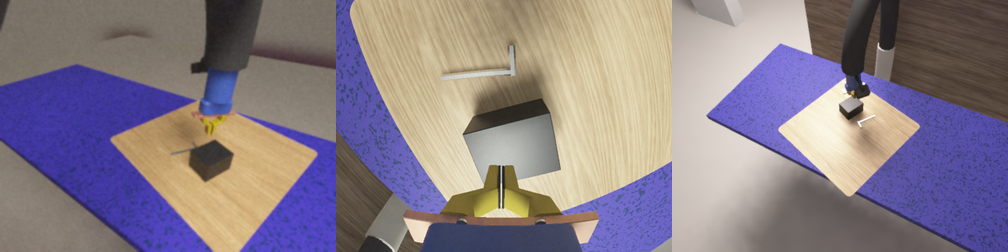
| nearer of pixel x=358, y=128 and the hex key at x=487, y=72 | The hex key at x=487, y=72. |
| viewer distance to pixel x=650, y=97 | 197 millimetres. |
| camera proximity pixel x=656, y=166 vs the box at x=514, y=140 | The box at x=514, y=140. |
| pixel x=600, y=145 distance to camera | 227 millimetres. |
| lens-to-pixel x=371, y=131 distance | 236 millimetres. |
| farthest of pixel x=517, y=100 and pixel x=493, y=153 | Pixel x=517, y=100. |
